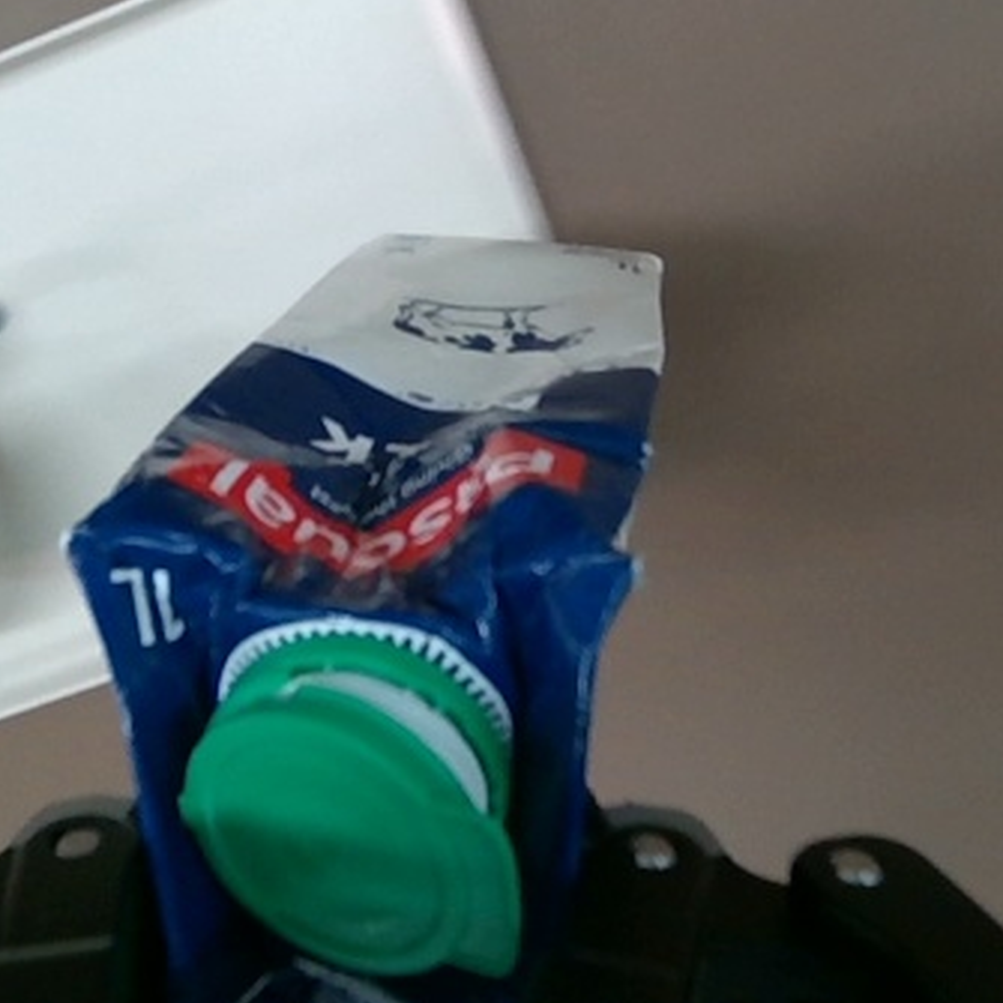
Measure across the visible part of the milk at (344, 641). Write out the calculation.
Actual size ≈ 5.1 cm
Endpoints: (92, 606), (593, 676)
Size in pixels = sqrt((593 - 92)^2 + (676 - 606)^2) = 506 px
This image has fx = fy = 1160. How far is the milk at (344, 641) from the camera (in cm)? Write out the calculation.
Distance from the camera = focal length * actual size / size in pixels = 1160 * 5.1 / 506 = 11.7 cm
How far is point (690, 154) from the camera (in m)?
0.396
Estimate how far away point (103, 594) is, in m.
0.117
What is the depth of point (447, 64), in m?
0.387
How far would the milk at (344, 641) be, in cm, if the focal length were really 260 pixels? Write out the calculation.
Distance from the camera = focal length * actual size / size in pixels = 260 * 5.1 / 506 = 2.6 cm
